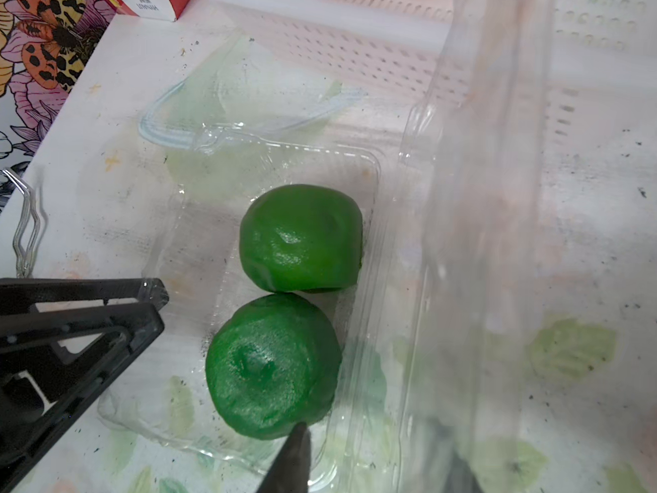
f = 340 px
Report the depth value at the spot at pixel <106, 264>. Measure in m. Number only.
0.339

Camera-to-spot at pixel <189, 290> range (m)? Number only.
0.288

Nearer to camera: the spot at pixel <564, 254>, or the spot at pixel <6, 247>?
spot at pixel <564, 254>

